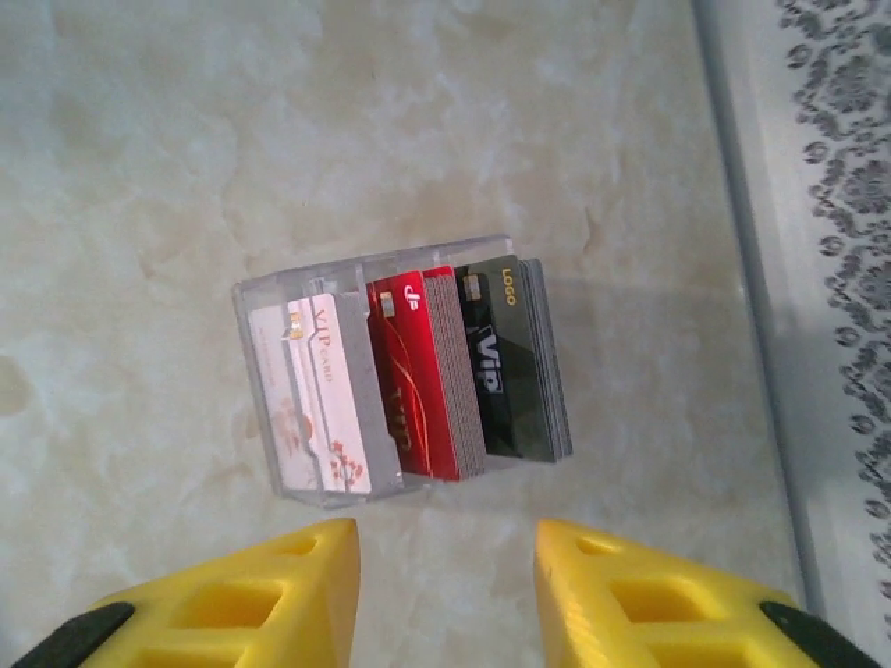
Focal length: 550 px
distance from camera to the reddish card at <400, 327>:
233 mm
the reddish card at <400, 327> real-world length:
86 mm
